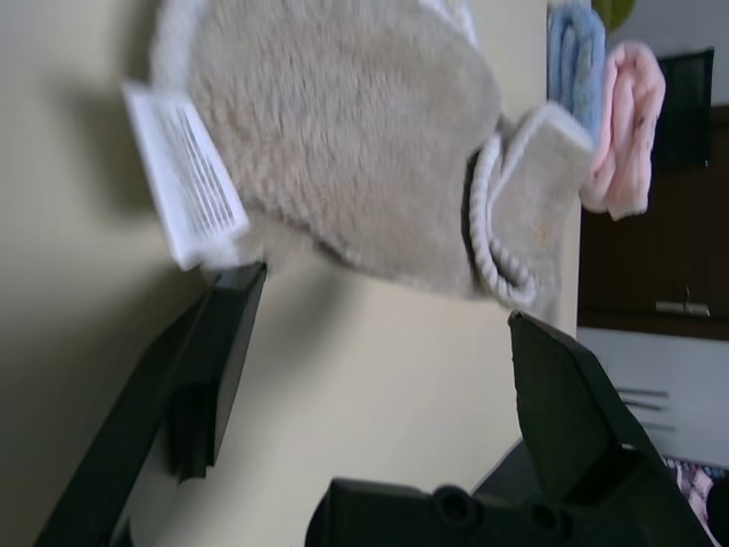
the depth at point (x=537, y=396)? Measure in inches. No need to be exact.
4in

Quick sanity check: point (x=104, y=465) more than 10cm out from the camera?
no

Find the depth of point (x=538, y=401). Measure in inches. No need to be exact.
4in

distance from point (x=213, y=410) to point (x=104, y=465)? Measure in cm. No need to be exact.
2cm

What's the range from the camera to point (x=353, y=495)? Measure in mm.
65mm

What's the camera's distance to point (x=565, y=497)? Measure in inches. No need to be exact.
4in

